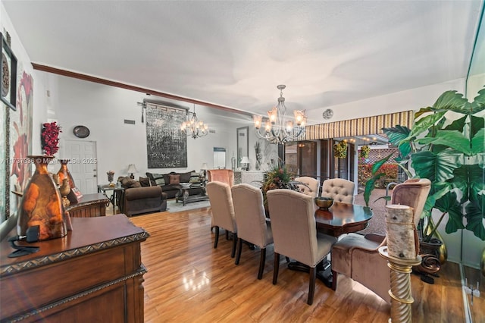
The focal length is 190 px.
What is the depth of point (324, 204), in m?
2.436
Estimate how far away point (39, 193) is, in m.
0.914
